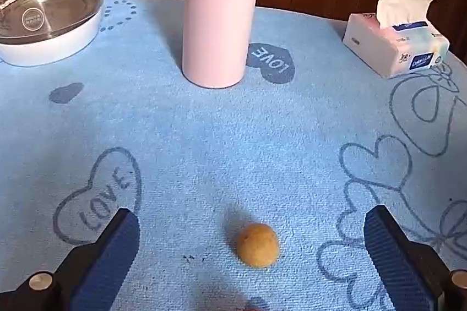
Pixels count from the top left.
Question: Using only one horizontal arrow key, which one, left or right, walks a crosshair from the small tan round fruit at (x=258, y=244) onto the soft tissue pack?
Answer: right

Question: Which direction of camera yaw, right or left, would bring the soft tissue pack closer to the middle of the image?
Answer: right

Question: Reading the photo as a north-up map, which of the soft tissue pack or the small tan round fruit at (x=258, y=244) would you reach first when walking in from its northern edge?
Answer: the soft tissue pack

Question: If two balls were rolled at equal speed straight from the camera, one to the soft tissue pack and one to the small tan round fruit at (x=258, y=244), which object would be hit first, the small tan round fruit at (x=258, y=244) or the soft tissue pack?
Answer: the small tan round fruit

